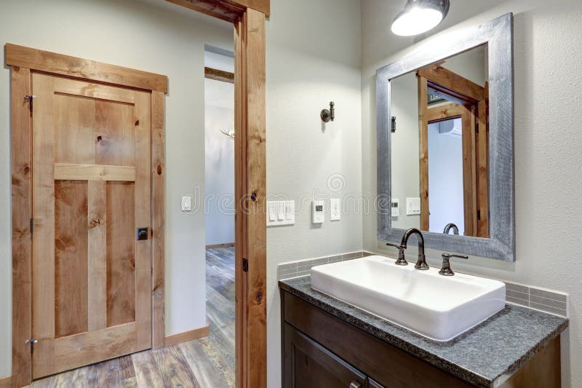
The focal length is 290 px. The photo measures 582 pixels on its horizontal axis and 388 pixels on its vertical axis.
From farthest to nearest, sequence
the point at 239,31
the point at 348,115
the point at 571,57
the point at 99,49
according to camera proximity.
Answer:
the point at 99,49 → the point at 348,115 → the point at 239,31 → the point at 571,57

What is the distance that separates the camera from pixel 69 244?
2.02 meters

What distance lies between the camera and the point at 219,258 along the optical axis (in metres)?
5.43

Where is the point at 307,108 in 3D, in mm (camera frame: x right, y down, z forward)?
(85, -441, 1494)

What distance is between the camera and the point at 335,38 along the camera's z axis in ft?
5.27

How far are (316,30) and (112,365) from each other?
8.63ft

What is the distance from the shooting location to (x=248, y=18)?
4.31ft

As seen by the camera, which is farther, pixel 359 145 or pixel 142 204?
pixel 142 204

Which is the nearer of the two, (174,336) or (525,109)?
(525,109)

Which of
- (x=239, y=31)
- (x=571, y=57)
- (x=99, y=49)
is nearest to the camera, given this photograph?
(x=571, y=57)

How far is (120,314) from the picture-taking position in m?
2.18

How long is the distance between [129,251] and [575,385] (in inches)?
98.9

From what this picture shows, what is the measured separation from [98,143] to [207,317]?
1.91 m

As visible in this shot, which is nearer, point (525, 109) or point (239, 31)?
point (525, 109)

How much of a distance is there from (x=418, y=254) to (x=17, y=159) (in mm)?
2416

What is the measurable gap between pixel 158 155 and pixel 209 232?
4.12 metres

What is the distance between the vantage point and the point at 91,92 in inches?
81.0

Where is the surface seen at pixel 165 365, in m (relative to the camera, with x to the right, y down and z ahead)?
(-0.92, 1.25, 2.10)

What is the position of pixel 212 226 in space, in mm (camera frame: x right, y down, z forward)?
(-1681, 688, 6195)

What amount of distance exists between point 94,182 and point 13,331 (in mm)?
1054

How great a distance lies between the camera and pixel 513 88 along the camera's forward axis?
108cm

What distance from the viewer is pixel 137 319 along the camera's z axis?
7.32 feet

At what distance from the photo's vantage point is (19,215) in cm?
184
